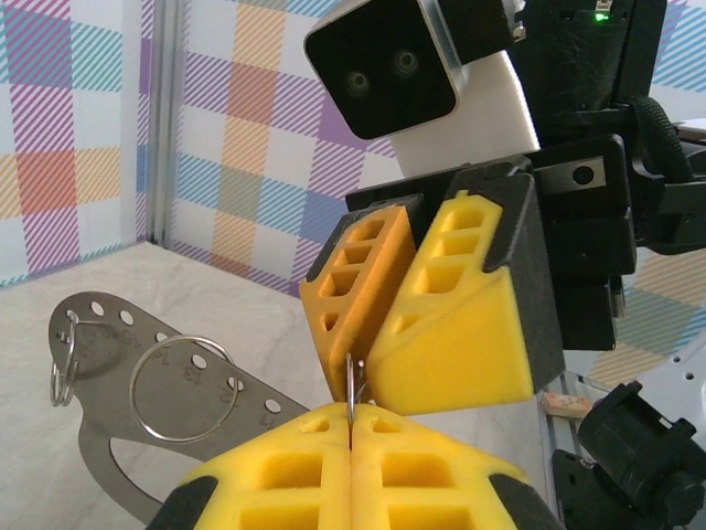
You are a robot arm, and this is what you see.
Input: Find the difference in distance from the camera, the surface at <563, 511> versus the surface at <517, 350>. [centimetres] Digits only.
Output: 32.3
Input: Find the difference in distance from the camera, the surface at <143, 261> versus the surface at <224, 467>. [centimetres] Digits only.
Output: 66.3
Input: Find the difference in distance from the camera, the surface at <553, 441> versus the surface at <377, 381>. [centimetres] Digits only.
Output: 43.2
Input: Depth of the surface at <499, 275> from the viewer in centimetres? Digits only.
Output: 9.3
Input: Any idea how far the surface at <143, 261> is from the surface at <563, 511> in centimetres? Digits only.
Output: 68.3
